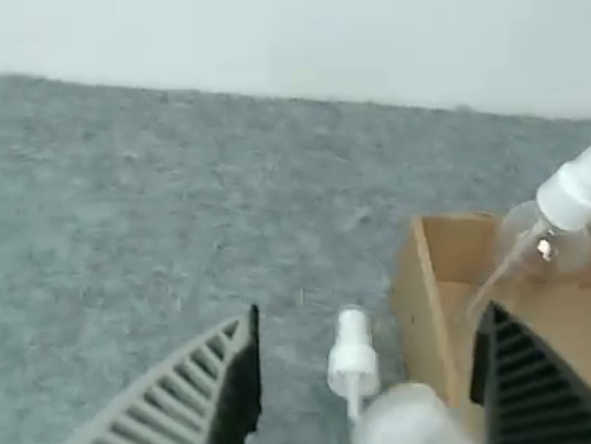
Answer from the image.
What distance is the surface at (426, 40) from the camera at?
47.4 centimeters
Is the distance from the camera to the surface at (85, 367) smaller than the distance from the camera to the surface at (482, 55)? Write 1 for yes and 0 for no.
1
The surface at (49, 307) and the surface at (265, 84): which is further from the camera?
the surface at (265, 84)
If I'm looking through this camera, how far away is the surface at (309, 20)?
46.4 centimeters
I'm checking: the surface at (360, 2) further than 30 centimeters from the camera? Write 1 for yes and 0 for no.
1
